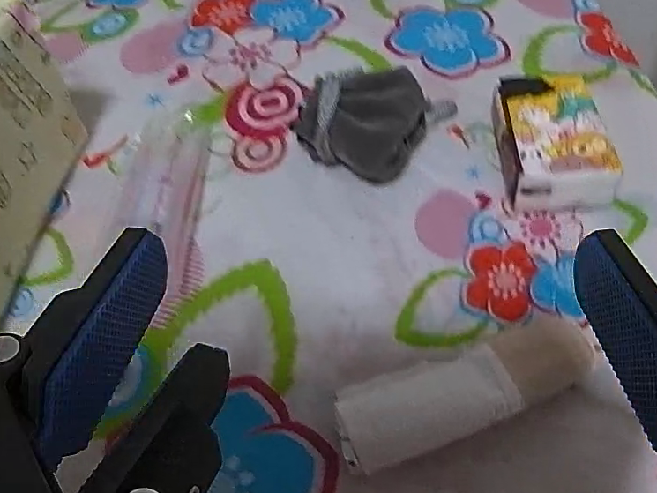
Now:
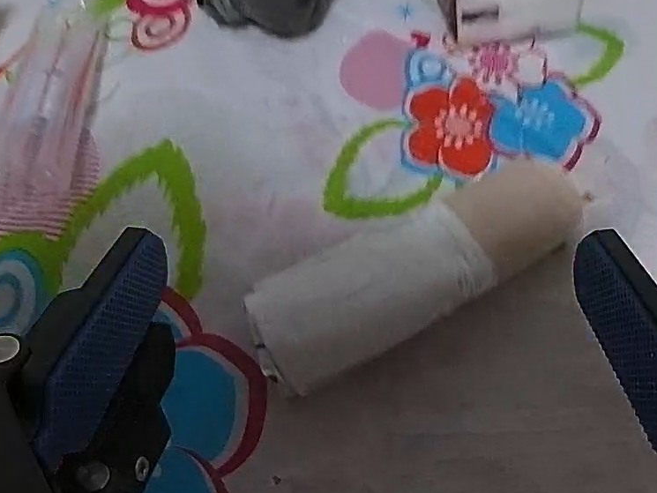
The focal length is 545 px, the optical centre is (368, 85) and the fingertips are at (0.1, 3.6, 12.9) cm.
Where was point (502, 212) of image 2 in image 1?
[533, 355]
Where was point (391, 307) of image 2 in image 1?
[443, 419]
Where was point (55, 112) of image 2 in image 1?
[168, 219]
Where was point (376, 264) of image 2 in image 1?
[434, 385]
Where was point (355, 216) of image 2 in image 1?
[420, 345]
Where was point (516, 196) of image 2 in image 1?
[544, 343]
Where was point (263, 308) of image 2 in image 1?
[348, 412]
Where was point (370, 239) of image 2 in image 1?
[431, 365]
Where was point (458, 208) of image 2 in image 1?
[499, 348]
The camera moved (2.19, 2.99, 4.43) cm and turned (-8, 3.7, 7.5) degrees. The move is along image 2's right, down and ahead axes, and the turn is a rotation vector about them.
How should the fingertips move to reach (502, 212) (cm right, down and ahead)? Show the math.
In image 1: (533, 355)
Lens distortion: too large to triangulate
Estimated depth ≈ 13.8 cm
Right of the camera = (x - centre x) * depth / focal length = (502 - 368) * 13.8 / 545 = 3.4 cm
Down from the camera = (y - centre y) * depth / focal length = (212 - 85) * 13.8 / 545 = 3.2 cm
Offset = (right, down, depth) - fingertips = (3.4, 3.2, 13.8) - (0.1, 3.6, 12.9) = (3.3, -0.4, 0.9) cm
Between the fingers? maybe
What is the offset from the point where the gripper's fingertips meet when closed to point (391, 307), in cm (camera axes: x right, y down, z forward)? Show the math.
In image 1: (443, 419)
Lens distortion: too large to triangulate
Estimated depth ≈ 12.2 cm
Right of the camera ≈ 0.5 cm
Down from the camera ≈ 5.3 cm
Offset = (right, down, depth) - fingertips = (0.5, 5.3, 12.2) - (0.1, 3.6, 12.9) = (0.4, 1.7, -0.7) cm
Between the fingers? maybe
